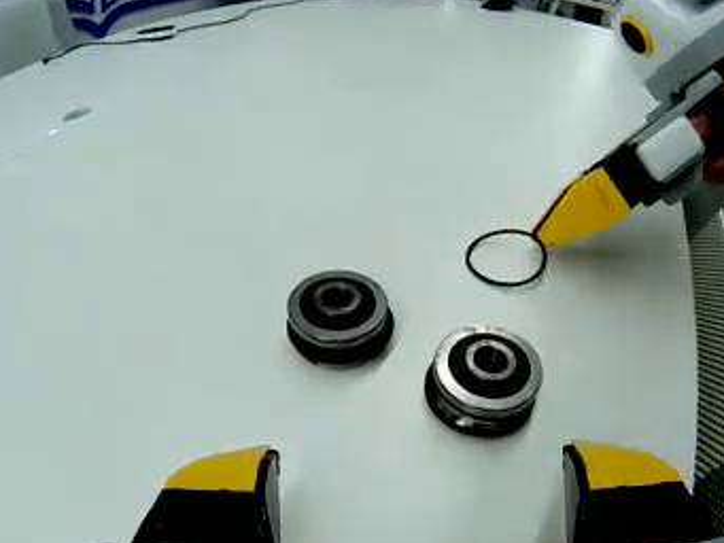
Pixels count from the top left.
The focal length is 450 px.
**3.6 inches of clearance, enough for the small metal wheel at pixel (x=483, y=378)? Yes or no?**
Yes.

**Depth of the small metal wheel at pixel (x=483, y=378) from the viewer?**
~6.0 inches.

